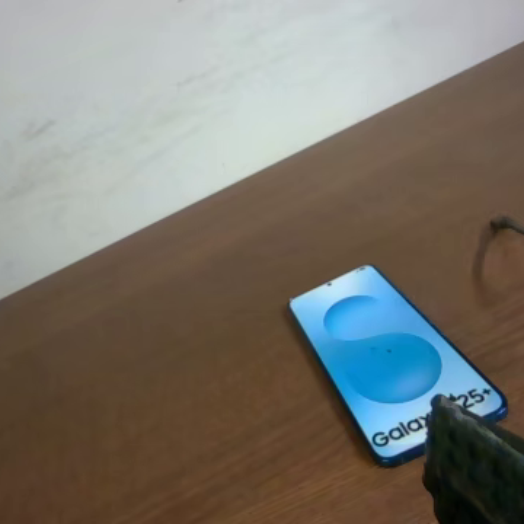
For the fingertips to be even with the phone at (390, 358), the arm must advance 6.7 in.
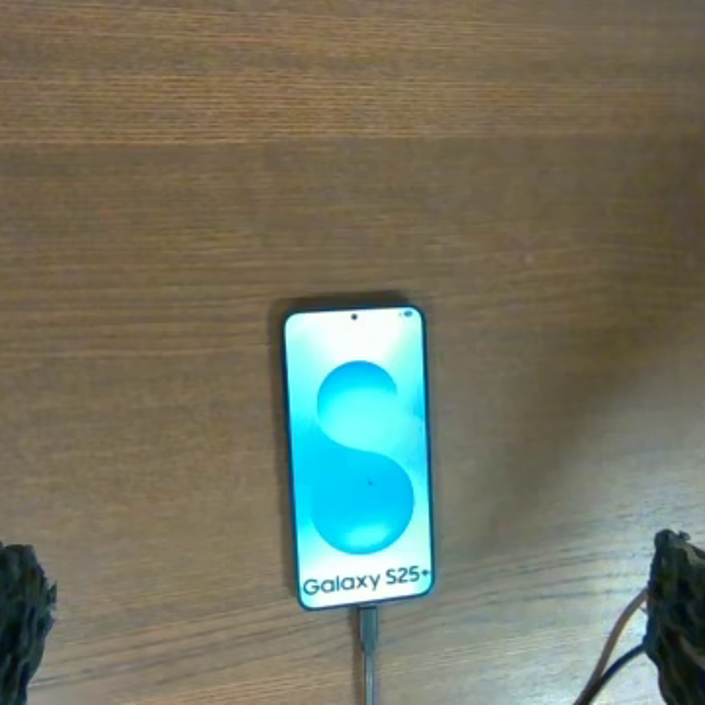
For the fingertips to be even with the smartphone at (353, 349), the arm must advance 8.8 in.
